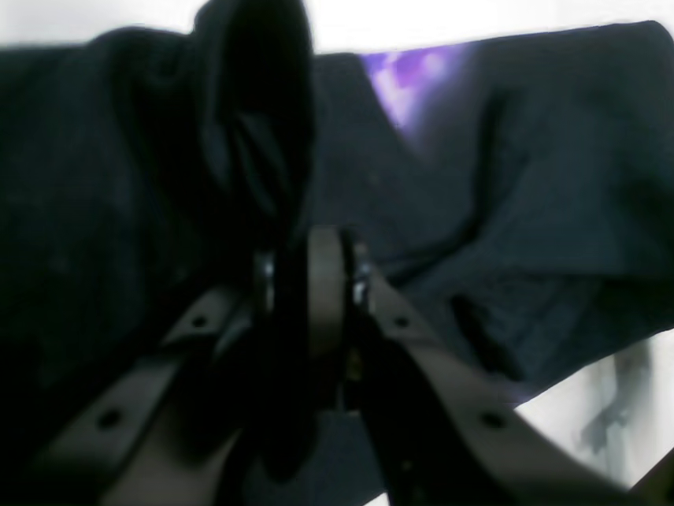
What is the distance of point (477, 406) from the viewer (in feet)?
0.212

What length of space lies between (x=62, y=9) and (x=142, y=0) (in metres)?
0.023

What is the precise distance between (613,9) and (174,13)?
0.873 feet

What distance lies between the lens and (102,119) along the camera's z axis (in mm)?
109

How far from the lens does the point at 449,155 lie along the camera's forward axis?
18.1 cm

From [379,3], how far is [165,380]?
17.1 centimetres

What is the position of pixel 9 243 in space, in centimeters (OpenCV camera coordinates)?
(-8.2, -0.3, 10.1)

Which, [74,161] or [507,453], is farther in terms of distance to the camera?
[74,161]

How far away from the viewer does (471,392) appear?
6.8 centimetres

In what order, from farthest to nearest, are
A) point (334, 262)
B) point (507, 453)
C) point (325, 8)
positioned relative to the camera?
point (325, 8)
point (334, 262)
point (507, 453)

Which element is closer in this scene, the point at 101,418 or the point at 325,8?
the point at 101,418

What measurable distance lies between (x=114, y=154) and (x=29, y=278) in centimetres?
3.9

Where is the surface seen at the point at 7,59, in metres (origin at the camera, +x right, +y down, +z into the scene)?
(-0.089, -0.052, 0.109)

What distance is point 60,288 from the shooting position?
0.350ft

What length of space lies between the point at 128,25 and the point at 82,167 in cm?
4.6

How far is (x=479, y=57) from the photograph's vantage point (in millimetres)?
204

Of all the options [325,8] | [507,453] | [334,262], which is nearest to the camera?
[507,453]

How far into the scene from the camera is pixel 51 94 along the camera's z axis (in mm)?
111

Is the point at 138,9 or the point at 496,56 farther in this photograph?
the point at 496,56

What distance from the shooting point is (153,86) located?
112mm

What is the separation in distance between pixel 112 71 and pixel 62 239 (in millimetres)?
47

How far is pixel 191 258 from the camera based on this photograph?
12.1 cm

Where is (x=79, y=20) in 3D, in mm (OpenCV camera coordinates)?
(-74, -67, 118)
